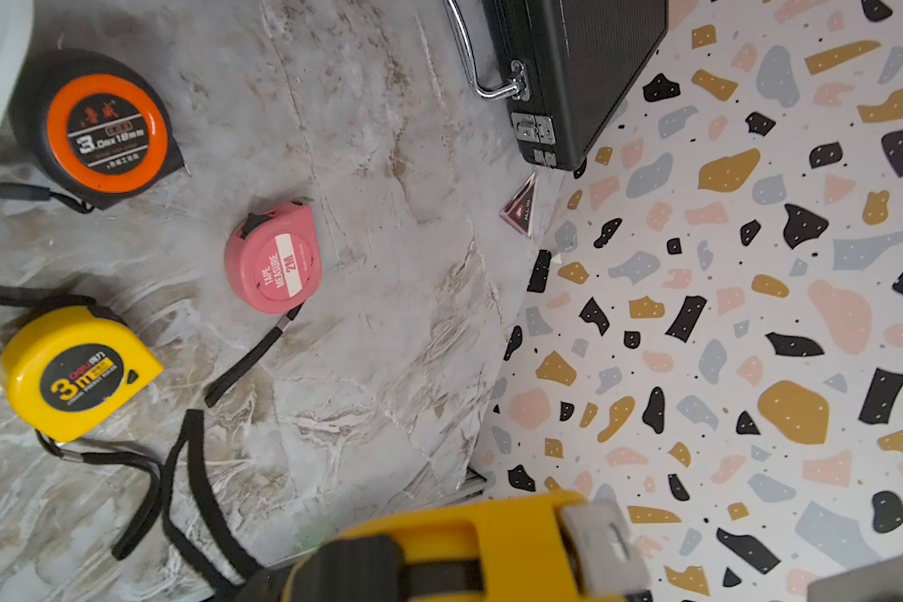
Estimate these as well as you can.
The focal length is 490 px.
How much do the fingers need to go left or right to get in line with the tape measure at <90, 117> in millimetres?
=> 139mm to the left, roughly.
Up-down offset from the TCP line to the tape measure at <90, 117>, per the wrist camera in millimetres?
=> You need 67mm up.
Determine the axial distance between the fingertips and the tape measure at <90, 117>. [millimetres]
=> 146mm in the pointing direction.
